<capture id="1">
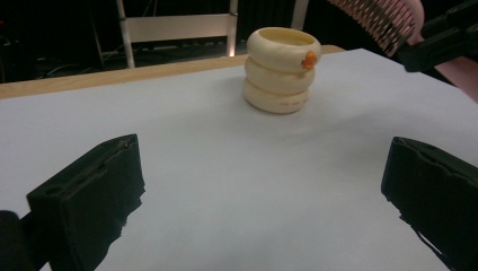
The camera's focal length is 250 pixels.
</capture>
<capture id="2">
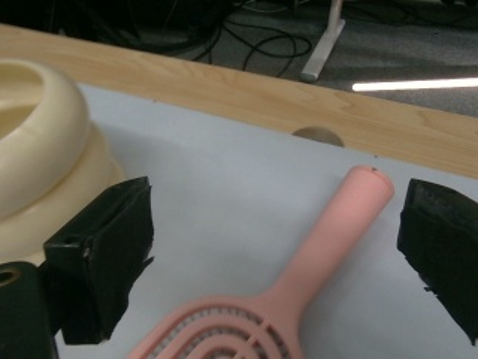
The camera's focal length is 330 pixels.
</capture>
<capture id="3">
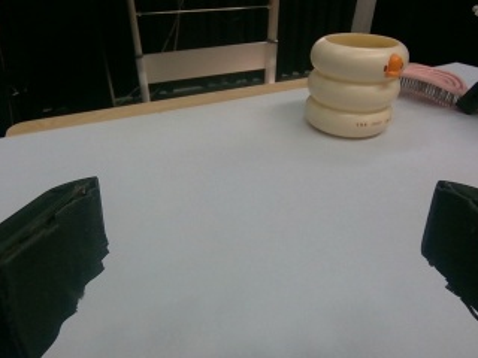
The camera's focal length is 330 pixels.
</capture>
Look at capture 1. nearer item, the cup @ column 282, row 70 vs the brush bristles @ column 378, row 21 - the brush bristles
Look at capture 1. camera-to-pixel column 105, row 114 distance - 32 cm
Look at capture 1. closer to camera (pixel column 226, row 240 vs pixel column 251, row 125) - pixel column 226, row 240
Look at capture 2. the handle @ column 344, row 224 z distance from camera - 18 cm
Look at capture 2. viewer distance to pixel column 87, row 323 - 7 cm
